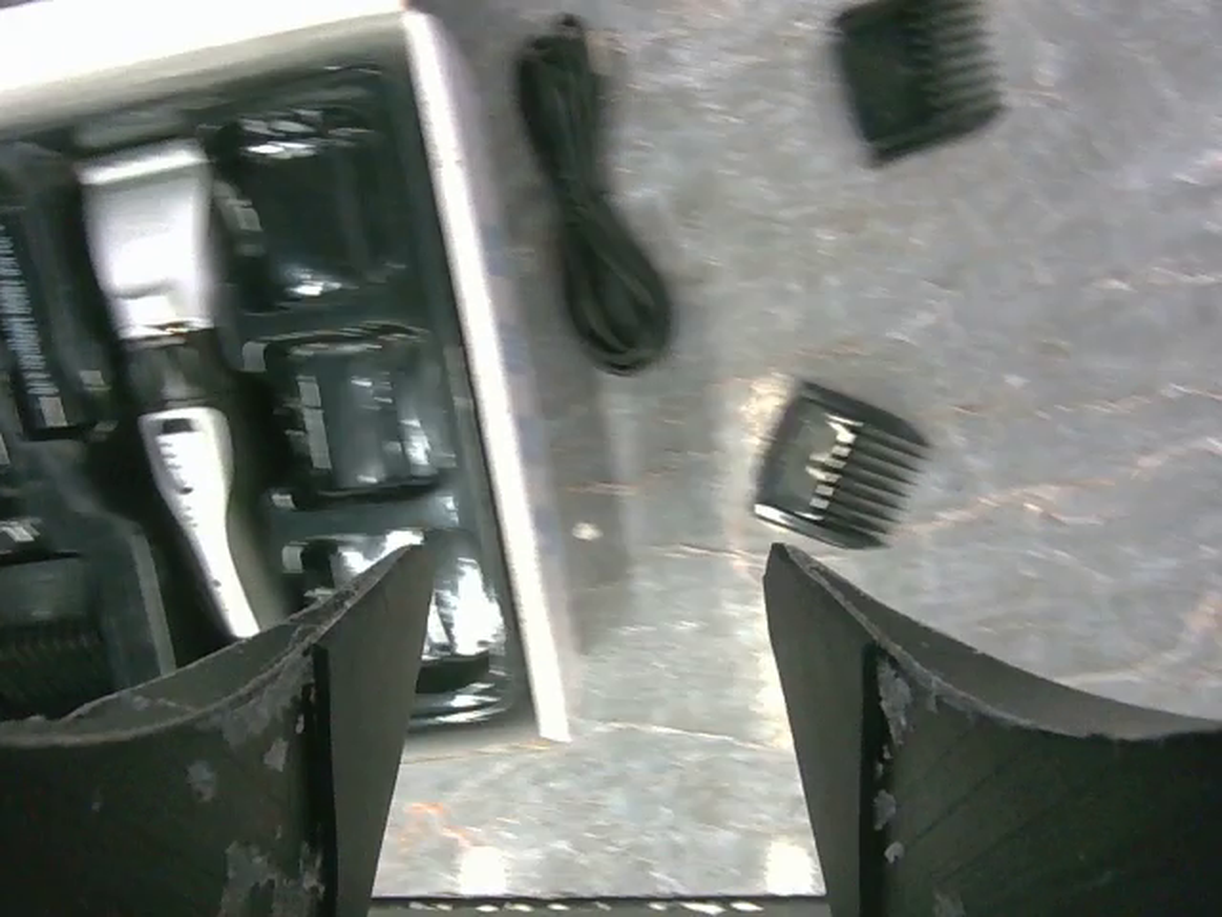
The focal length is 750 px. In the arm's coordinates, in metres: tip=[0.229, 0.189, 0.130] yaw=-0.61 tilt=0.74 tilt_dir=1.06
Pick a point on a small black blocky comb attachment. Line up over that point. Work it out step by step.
Small black blocky comb attachment: at (842, 459)
Spot straight below the gripper: (629, 474)
Gap right in the image ≈ 0.074 m
Gap up in the image ≈ 0.006 m
Image right, in the arm's axes = (cos(yaw), sin(yaw)) = (cos(-0.61), sin(-0.61)) = (0.820, -0.573)
Image up, in the arm's axes = (-sin(yaw), cos(yaw)) = (0.573, 0.820)
Move = gap right × image right + gap up × image up = 0.074 × (0.820, -0.573) + 0.006 × (0.573, 0.820) = (0.064, -0.037) m
Target = tip + move = (0.229, 0.189) + (0.064, -0.037) = (0.293, 0.152) m
Length of the move = √(0.064² + (-0.037)²) = 0.074 m
Lined up to begin with (within 0.02 m)? 0.074 ≥ 0.02, so no
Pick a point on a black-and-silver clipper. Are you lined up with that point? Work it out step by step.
Black-and-silver clipper: at (149, 191)
Spot straight below the gripper: (629, 474)
Gap right in the image ≈ -0.142 m
Gap up in the image ≈ 0.092 m
Image right, in the arm's axes = (cos(yaw), sin(yaw)) = (cos(-0.61), sin(-0.61)) = (0.820, -0.573)
Image up, in the arm's axes = (-sin(yaw), cos(yaw)) = (0.573, 0.820)
Move = gap right × image right + gap up × image up = -0.142 × (0.820, -0.573) + 0.092 × (0.573, 0.820) = (-0.064, 0.157) m
Target = tip + move = (0.229, 0.189) + (-0.064, 0.157) = (0.165, 0.346) m
Length of the move = √((-0.064)² + 0.157²) = 0.170 m
Lined up (within 0.02 m)? 0.170 ≥ 0.02, so no
